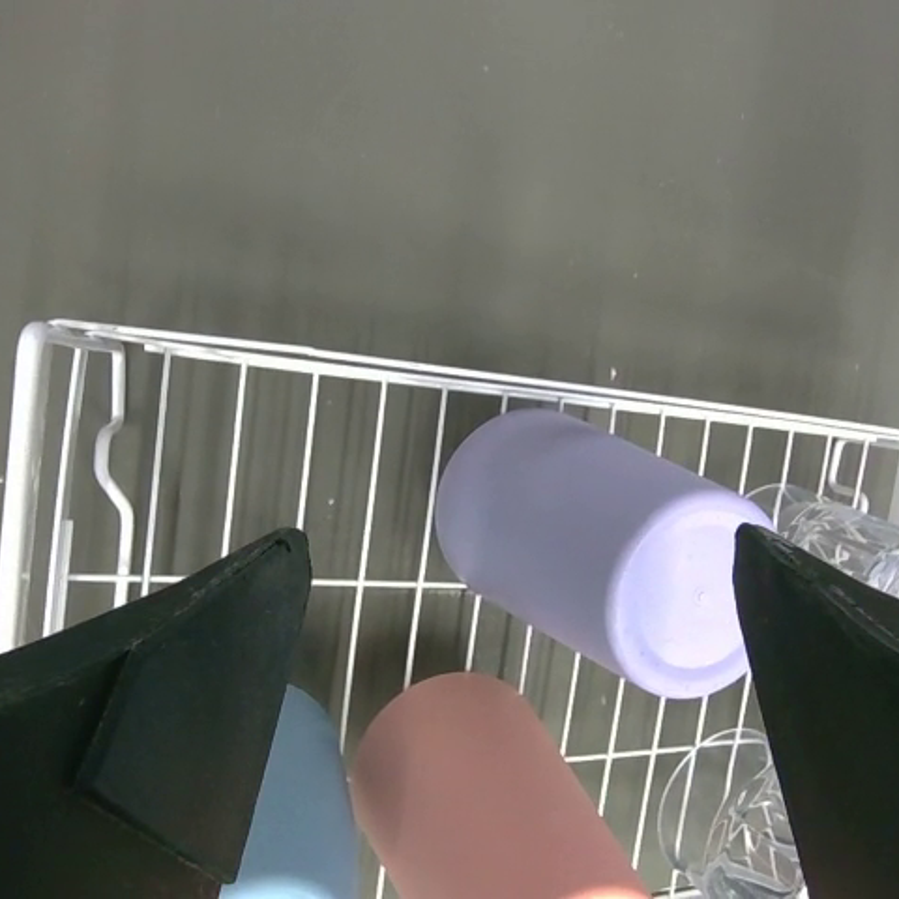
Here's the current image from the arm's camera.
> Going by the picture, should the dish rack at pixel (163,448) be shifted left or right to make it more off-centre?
left
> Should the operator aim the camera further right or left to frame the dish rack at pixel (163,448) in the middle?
left
